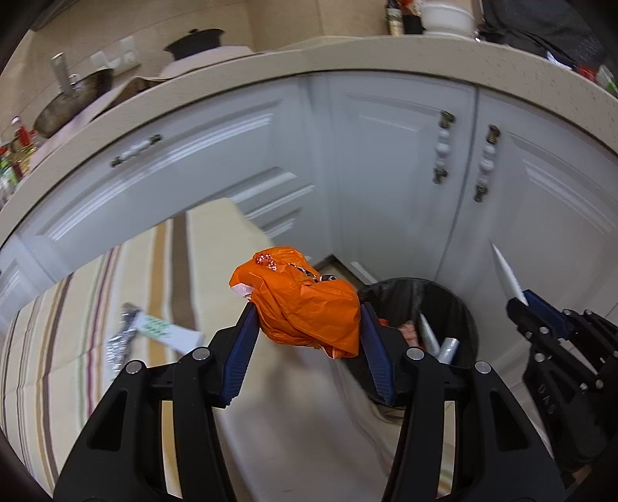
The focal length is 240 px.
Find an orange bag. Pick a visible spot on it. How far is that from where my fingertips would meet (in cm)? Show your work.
Where the fingertips would meet: pixel (309, 312), depth ≈ 13.1 cm
Orange bag: pixel (303, 311), depth ≈ 10.1 cm
Forward = object depth − fingertip depth = 10.1 − 13.1 = -3.0 cm
Right of the fingertips ≈ -0.3 cm
Down from the fingertips ≈ -0.8 cm
Distance = √(forward² + right² + down²) = √((-3.0)² + (-0.3)² + (-0.8)²) = 3.1 cm
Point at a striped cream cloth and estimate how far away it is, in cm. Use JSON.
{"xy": [301, 435], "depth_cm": 11.9}
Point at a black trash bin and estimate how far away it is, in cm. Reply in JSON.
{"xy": [398, 300], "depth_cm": 46.6}
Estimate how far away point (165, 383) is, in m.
0.06
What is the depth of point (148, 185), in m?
0.40
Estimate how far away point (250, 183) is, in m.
0.56
